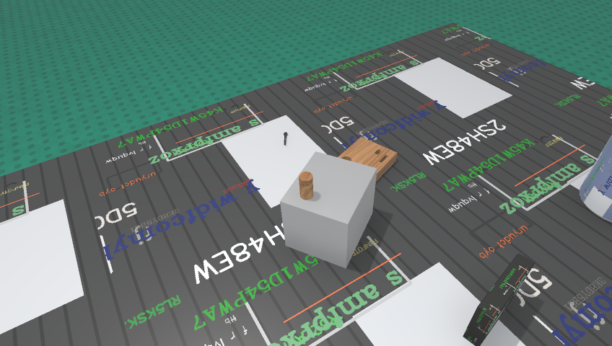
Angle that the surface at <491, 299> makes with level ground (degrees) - 0 deg
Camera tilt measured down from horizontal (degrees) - 43 deg
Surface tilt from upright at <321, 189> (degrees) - 90 deg
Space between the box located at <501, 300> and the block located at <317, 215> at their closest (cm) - 12.2 centimeters
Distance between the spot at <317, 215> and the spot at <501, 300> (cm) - 16.7 centimeters
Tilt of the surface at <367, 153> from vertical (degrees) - 90 deg
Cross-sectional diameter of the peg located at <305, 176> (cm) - 1.3 centimeters
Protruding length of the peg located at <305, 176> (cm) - 2.6 centimeters
